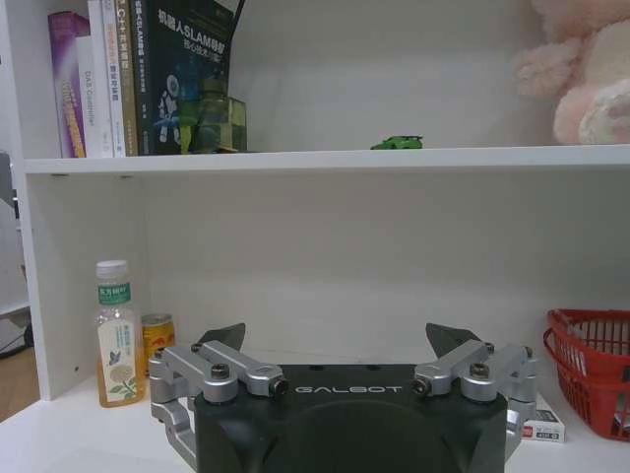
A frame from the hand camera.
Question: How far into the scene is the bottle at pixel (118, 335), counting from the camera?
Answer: approximately 53.0 cm

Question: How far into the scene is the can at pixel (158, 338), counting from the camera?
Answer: approximately 61.6 cm

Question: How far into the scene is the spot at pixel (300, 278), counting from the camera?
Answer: approximately 70.0 cm

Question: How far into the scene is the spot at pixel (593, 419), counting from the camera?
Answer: approximately 47.8 cm

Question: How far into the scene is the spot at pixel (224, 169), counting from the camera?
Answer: approximately 45.6 cm

